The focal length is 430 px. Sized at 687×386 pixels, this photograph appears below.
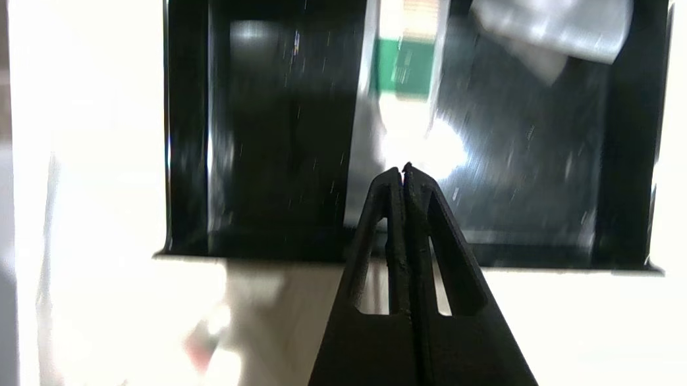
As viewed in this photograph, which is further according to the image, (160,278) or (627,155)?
(160,278)

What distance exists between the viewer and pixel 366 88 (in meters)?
0.206

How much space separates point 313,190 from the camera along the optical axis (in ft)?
0.700

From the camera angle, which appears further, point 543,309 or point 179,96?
point 543,309

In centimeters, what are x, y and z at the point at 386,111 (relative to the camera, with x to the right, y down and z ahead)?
(2.1, -3.9, 20.3)

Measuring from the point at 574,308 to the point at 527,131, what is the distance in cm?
9.7

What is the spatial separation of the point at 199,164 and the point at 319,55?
7.7 cm

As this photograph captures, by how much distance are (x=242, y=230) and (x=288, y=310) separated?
0.049m

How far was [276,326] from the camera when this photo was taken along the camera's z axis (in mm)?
225

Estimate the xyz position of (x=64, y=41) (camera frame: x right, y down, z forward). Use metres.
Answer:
(-0.139, -0.076, 0.223)

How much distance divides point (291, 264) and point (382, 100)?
0.091m

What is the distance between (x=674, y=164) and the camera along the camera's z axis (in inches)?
8.32

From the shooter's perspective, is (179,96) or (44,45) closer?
(179,96)

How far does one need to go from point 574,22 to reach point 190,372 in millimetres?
250

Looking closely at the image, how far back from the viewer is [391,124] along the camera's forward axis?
20.3 centimetres

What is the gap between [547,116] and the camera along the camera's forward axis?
201 millimetres

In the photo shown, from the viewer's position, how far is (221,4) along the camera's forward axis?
0.680 feet

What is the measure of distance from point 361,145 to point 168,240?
0.096 metres

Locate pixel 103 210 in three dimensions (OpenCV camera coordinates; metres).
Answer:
(-0.122, 0.009, 0.224)

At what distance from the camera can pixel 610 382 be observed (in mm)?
215

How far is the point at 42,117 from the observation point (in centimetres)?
22.2
